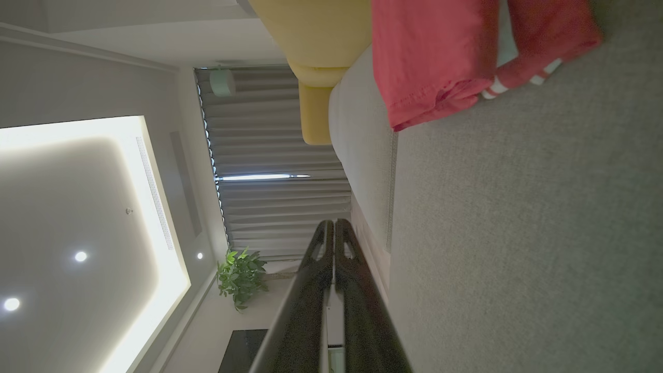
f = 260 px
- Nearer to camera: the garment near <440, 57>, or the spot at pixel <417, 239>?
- The garment near <440, 57>
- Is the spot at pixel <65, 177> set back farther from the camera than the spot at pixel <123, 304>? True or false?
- False
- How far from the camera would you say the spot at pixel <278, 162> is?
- 3.76 m
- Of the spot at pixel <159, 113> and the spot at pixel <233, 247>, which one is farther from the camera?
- The spot at pixel <233, 247>
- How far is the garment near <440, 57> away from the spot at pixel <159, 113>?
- 3.67 m
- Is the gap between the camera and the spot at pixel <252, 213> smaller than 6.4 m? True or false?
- True
